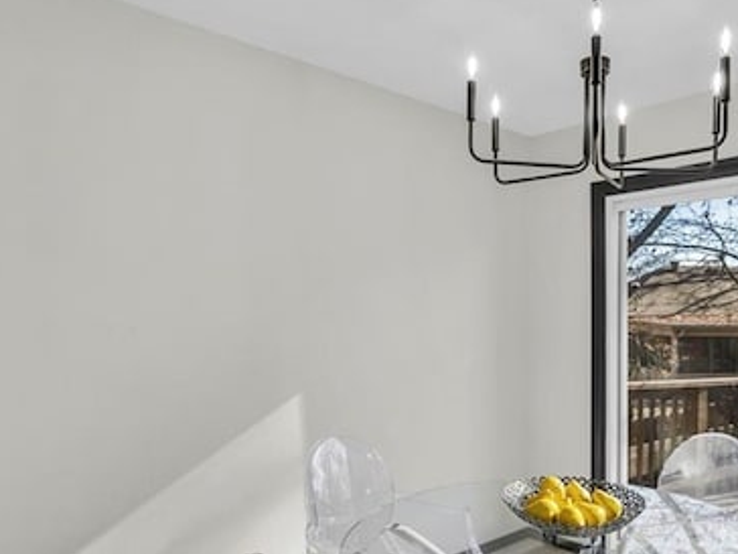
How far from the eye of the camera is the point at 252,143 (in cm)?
294

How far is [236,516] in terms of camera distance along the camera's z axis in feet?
9.16

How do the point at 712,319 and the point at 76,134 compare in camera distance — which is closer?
the point at 76,134

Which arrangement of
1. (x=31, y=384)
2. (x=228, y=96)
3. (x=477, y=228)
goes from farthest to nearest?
(x=477, y=228) > (x=228, y=96) > (x=31, y=384)

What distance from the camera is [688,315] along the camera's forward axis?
11.1 feet

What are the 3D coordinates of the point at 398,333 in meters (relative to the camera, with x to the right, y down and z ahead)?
(0.16, 0.29, 3.39)

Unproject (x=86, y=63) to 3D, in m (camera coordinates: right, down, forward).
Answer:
(-0.95, -0.72, 2.56)

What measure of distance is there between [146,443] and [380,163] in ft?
5.39

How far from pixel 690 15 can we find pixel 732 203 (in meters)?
1.12

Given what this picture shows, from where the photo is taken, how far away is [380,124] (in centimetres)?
338

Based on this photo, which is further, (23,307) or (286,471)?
(286,471)

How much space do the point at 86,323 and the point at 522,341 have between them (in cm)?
242

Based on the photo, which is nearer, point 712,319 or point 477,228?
point 712,319

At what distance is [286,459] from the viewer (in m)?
2.95

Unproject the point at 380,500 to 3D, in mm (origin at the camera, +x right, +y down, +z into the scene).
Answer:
(51, 905, 2723)

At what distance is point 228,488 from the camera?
9.12 ft

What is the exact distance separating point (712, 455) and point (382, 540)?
135cm

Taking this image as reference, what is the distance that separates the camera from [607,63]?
1802mm

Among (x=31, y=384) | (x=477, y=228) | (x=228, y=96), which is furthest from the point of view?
(x=477, y=228)

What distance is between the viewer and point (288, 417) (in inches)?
117

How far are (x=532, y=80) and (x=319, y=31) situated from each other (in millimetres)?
1024

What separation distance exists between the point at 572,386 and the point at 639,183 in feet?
3.90

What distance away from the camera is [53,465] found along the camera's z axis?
7.88 ft
